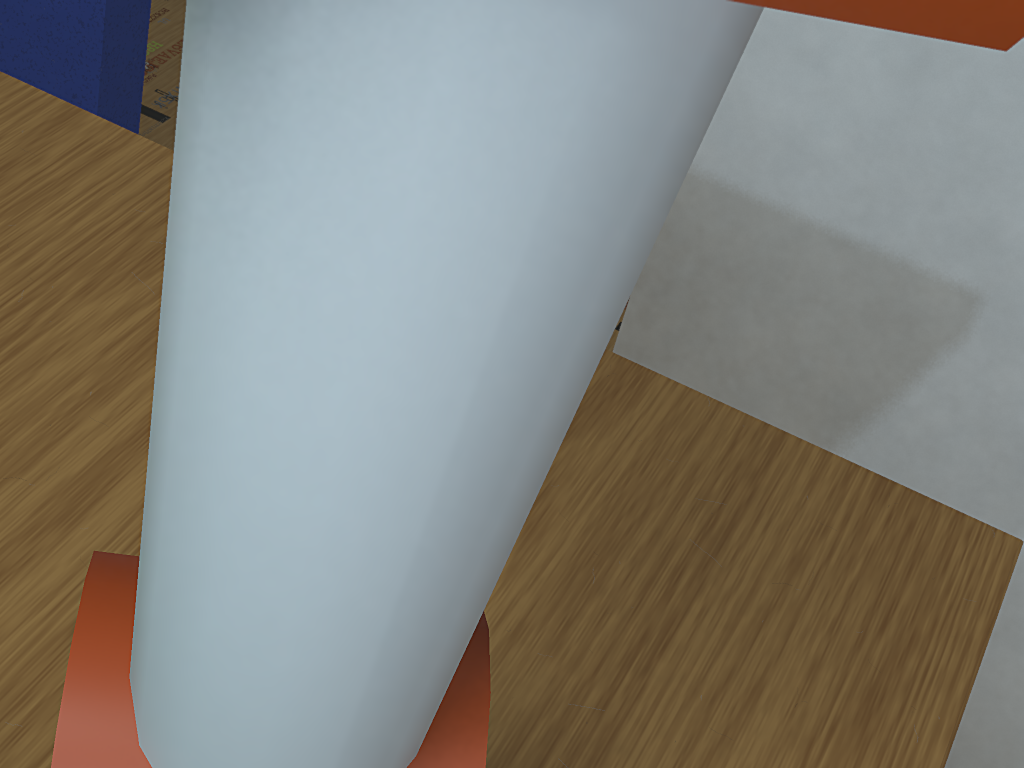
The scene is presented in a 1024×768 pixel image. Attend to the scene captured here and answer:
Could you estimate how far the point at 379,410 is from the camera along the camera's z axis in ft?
0.818

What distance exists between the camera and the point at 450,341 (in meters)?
0.235

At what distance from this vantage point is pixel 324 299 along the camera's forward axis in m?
0.232

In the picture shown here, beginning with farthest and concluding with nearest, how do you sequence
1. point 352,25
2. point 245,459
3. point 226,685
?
point 226,685 → point 245,459 → point 352,25

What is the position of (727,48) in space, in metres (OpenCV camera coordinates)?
(0.025, -0.039, 0.209)

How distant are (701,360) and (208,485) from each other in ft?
4.052

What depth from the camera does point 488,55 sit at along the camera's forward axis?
7.45 inches

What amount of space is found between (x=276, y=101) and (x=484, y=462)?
7.9 cm

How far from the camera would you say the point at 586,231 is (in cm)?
22.2

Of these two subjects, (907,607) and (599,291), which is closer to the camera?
(599,291)

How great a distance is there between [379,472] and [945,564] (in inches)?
24.38

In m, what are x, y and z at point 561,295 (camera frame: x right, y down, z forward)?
(0.006, -0.012, 0.234)

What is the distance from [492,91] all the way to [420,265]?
33mm

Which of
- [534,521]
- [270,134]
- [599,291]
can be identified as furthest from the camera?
[534,521]

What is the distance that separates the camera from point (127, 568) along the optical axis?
1.439 ft

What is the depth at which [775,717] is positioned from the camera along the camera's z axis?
29.13 inches

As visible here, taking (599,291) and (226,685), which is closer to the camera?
(599,291)

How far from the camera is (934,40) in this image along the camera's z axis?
127.9 cm

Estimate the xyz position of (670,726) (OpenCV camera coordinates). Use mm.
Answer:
(64, 138, 724)

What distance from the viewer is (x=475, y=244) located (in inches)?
8.56

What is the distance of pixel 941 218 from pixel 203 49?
3.889 ft

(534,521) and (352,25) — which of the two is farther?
(534,521)
